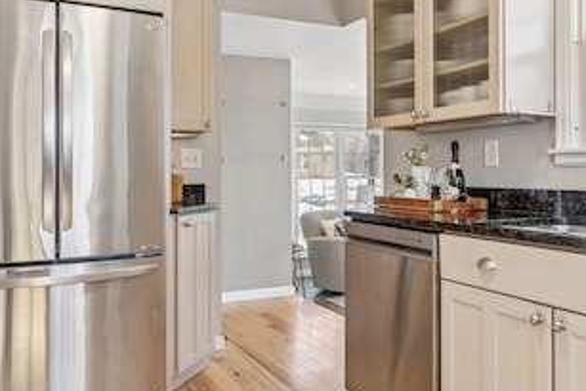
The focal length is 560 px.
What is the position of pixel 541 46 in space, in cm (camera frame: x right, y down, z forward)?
(102, -61, 227)

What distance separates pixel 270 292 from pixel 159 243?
2.68 meters

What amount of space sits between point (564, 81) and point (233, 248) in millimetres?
3391

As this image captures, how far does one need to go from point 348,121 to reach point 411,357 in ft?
17.5

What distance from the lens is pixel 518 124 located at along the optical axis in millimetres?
2455

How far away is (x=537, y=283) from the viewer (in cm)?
164

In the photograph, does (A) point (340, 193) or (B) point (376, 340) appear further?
(A) point (340, 193)

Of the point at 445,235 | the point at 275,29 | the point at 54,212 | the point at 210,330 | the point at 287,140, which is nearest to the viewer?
the point at 445,235

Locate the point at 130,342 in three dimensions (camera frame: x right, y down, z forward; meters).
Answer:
(-0.72, 0.65, 2.55)

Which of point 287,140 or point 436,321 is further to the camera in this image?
point 287,140

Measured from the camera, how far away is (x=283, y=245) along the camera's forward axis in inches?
208

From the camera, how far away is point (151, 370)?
8.54ft

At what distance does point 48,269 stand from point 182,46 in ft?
4.57

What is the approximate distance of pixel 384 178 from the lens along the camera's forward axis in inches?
132

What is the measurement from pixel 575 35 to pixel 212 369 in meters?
2.45

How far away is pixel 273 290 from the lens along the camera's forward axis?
5183 millimetres

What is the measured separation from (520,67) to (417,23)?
0.58 meters

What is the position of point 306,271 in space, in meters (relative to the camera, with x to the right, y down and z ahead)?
(0.15, 0.85, 6.35)

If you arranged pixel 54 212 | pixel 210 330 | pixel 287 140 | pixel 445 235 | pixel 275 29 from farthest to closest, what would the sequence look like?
1. pixel 287 140
2. pixel 275 29
3. pixel 210 330
4. pixel 54 212
5. pixel 445 235

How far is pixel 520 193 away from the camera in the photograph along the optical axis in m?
2.43

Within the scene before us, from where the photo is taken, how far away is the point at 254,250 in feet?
17.0

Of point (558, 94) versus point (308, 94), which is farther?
point (308, 94)

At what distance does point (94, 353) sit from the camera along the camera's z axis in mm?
2470
